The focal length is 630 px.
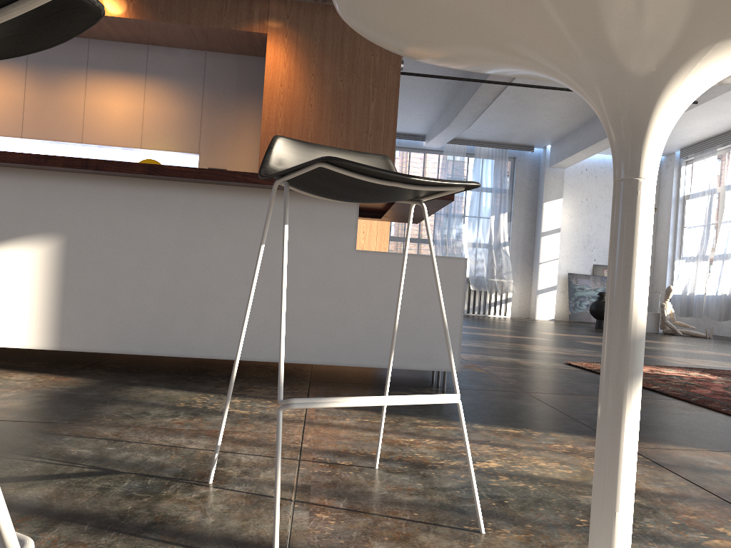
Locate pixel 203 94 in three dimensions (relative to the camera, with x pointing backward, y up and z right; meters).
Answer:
(-5.49, 1.68, -1.65)

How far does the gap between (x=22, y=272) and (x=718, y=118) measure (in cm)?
1185

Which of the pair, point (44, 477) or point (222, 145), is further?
point (222, 145)

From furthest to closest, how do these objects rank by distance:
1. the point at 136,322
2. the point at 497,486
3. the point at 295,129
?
the point at 295,129, the point at 136,322, the point at 497,486

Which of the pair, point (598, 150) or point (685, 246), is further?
point (685, 246)

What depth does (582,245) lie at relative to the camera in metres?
15.0

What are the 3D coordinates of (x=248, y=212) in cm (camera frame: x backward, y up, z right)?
(-293, 35, -67)

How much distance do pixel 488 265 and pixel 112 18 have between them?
33.7 feet

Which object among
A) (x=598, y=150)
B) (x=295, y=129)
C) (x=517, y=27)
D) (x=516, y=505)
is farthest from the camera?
(x=598, y=150)

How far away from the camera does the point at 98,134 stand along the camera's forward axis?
5394mm

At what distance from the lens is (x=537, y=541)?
127 centimetres

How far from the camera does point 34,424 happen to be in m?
1.92

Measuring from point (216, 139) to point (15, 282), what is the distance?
2970 mm

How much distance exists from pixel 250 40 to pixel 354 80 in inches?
36.8

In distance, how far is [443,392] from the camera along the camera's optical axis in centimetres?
309

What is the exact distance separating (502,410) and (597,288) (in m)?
12.9

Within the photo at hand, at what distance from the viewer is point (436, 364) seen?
303 cm

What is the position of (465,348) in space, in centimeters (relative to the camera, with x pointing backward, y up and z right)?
(-561, -54, 65)

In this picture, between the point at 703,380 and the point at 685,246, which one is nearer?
the point at 703,380

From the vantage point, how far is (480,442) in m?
2.09

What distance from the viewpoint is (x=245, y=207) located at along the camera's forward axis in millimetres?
2929

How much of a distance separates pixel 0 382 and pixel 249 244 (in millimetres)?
1154

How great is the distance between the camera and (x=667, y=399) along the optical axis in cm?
336
